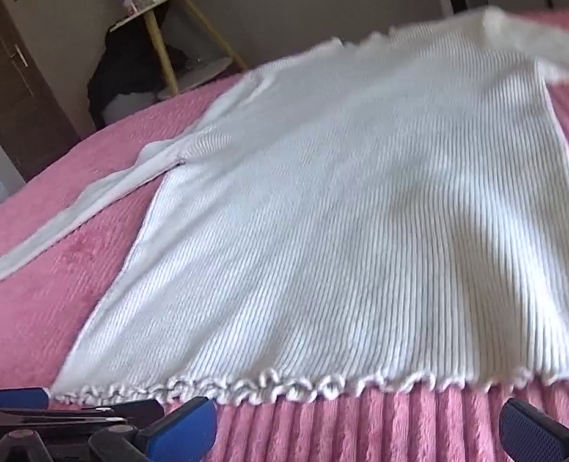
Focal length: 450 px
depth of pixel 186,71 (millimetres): 2150
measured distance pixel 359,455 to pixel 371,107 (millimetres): 335
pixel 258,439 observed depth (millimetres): 214
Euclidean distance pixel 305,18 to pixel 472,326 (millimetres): 2007
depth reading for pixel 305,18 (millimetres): 1937
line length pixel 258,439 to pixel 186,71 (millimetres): 2187
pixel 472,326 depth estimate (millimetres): 206
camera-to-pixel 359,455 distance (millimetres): 182
